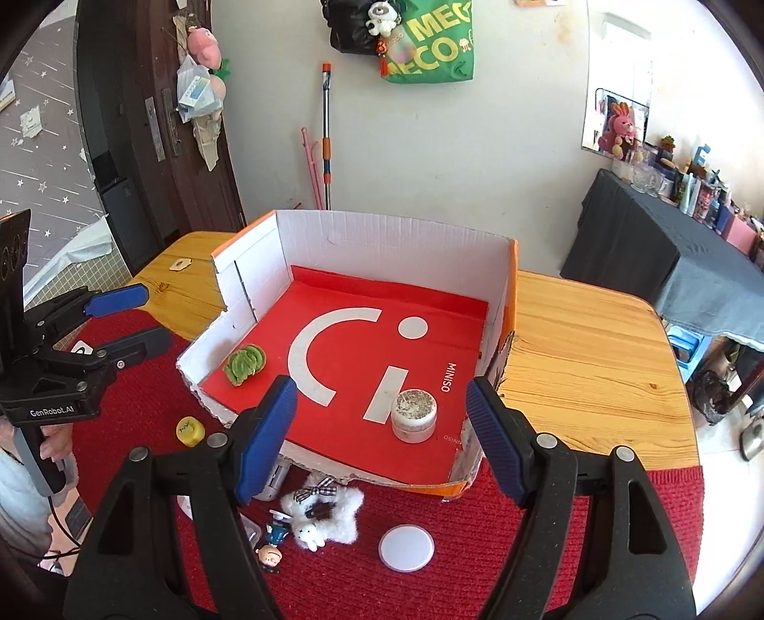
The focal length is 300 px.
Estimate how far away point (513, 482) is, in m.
0.063
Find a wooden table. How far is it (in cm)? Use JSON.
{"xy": [587, 353], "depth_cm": 28.2}
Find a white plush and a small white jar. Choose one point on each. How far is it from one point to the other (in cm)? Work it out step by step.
White plush: pixel (324, 517), depth ~ 17.0 cm
Small white jar: pixel (414, 415), depth ~ 20.5 cm
Offset in the image plane ~ 9.7 cm
Depth offset = 20.5 - 17.0 = 3.5 cm
Straight-line distance = sqrt(offset in the image plane**2 + depth offset**2) = sqrt(9.7**2 + 3.5**2) = 10.3 cm
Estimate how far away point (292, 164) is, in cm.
133.0
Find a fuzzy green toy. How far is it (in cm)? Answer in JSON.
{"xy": [246, 365], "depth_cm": 25.9}
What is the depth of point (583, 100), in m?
0.699
